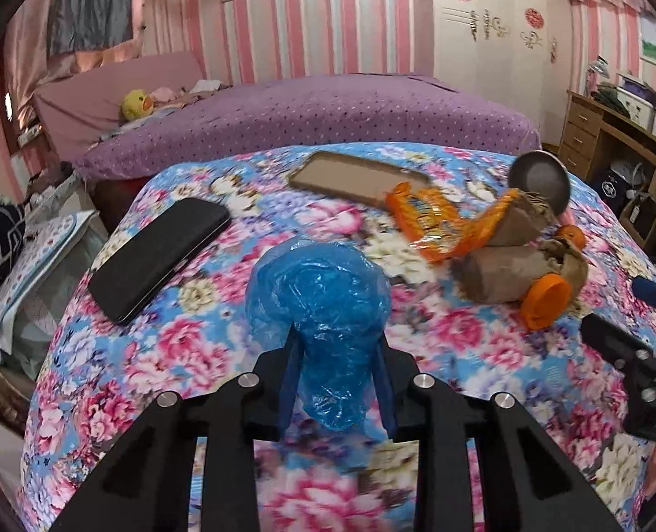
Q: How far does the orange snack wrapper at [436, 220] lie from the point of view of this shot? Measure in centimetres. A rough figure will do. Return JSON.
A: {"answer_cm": 22}
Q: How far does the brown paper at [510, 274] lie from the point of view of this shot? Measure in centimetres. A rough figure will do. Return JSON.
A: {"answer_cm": 14}
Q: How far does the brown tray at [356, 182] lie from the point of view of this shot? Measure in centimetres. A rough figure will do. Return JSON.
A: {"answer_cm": 28}
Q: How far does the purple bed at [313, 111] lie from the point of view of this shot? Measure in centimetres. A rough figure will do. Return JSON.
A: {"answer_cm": 79}
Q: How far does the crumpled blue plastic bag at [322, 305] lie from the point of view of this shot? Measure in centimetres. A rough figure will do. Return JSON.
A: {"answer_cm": 11}
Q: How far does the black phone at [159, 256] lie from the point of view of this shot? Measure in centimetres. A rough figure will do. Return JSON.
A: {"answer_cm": 20}
